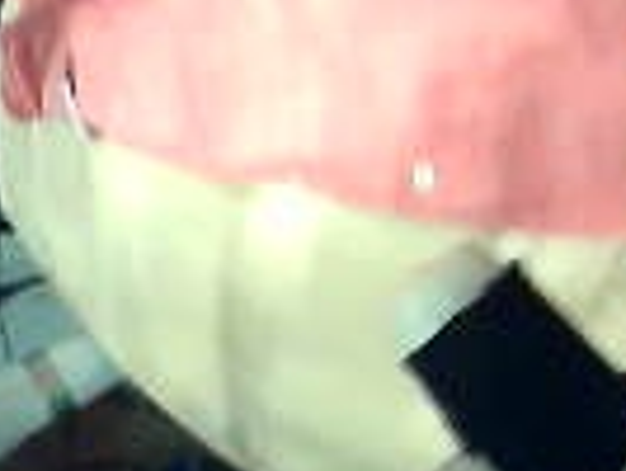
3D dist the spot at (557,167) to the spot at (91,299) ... 54 centimetres
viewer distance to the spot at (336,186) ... 20 centimetres
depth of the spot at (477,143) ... 16 centimetres
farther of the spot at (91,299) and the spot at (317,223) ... the spot at (91,299)
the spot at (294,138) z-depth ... 20 centimetres
